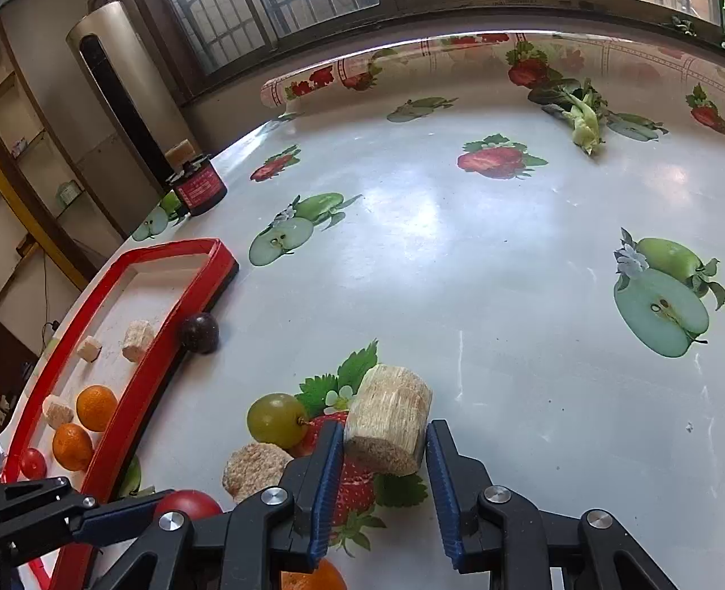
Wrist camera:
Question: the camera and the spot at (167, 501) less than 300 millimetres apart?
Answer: yes

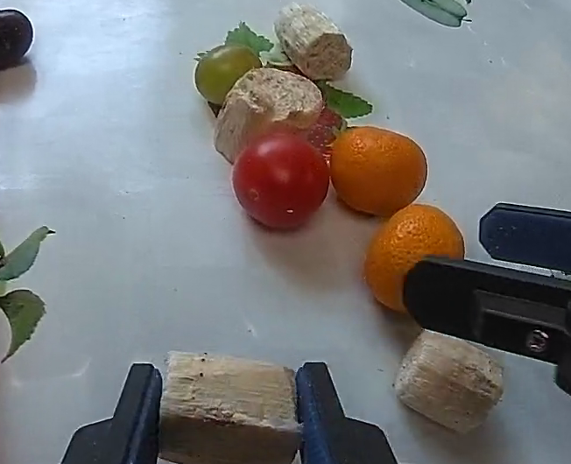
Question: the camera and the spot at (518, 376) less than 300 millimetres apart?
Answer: yes

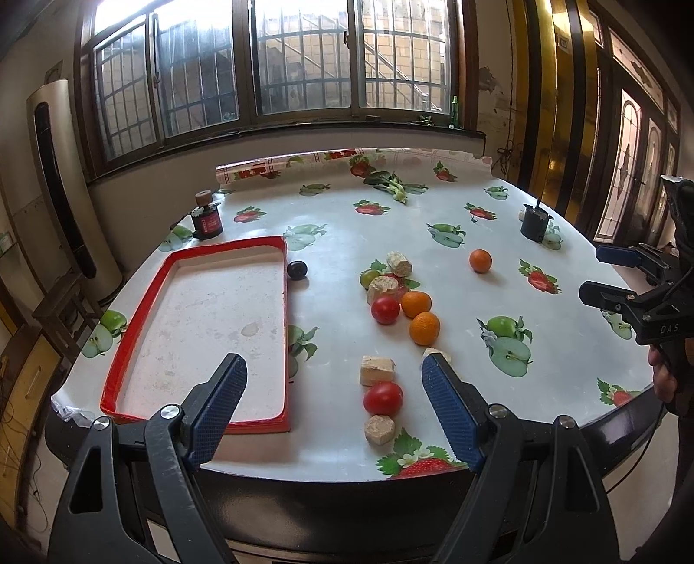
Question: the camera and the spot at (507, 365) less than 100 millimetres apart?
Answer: no

